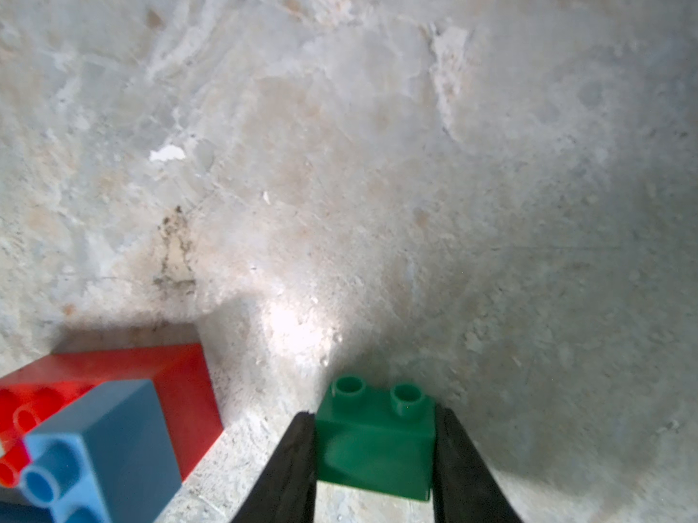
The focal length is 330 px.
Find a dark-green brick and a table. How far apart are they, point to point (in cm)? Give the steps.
Dark-green brick: pixel (375, 453), depth ~ 8.2 cm
Table: pixel (397, 157), depth ~ 8.1 cm
Difference in the image plane ~ 6.9 cm
Depth difference = 8.2 - 8.1 = 0.1 cm
Straight-line distance = sqrt(difference in the image plane**2 + depth difference**2) = sqrt(6.9**2 + 0.1**2) = 6.9 cm
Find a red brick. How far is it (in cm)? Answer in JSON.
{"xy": [189, 398], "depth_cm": 9.5}
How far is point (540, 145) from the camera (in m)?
0.08
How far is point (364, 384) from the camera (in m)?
0.09
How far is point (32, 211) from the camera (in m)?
0.10
